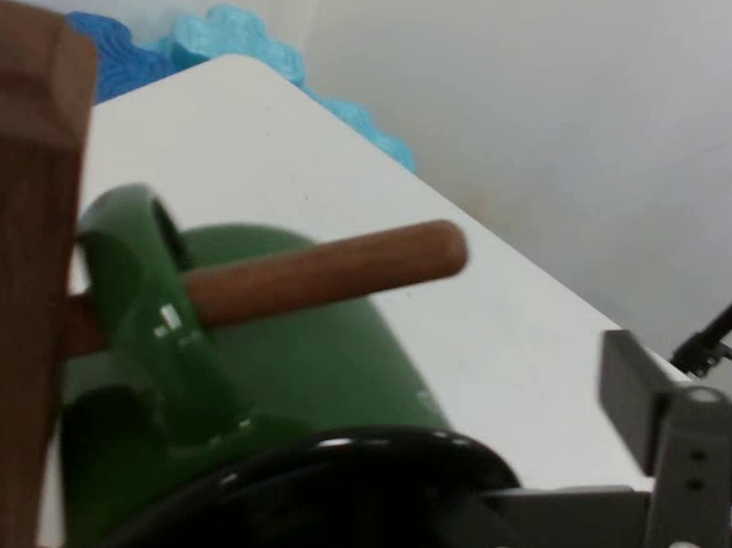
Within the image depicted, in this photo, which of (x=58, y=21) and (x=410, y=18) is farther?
(x=410, y=18)

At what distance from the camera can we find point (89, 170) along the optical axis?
1.659ft

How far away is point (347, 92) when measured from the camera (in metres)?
1.112

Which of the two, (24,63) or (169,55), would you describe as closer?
(24,63)

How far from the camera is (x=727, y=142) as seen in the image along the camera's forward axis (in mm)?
892

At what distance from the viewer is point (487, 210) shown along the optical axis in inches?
43.25

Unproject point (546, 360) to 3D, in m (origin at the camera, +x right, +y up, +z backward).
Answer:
(0.128, -0.061, -0.542)

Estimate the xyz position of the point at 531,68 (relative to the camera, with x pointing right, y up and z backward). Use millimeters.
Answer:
(206, 257, -959)

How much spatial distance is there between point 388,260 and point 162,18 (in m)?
0.778

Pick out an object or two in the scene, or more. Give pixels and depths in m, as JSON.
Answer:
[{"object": "peg", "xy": [333, 267], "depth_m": 0.112}]

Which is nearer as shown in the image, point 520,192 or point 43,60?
point 43,60

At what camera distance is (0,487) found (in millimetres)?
125

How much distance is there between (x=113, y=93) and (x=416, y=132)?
1.824 ft

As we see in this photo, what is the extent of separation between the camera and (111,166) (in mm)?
514

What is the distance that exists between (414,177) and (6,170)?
563 millimetres

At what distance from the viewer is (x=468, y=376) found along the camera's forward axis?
1.655 feet

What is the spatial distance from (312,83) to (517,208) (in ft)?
1.163

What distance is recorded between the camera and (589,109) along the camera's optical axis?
95.0 cm
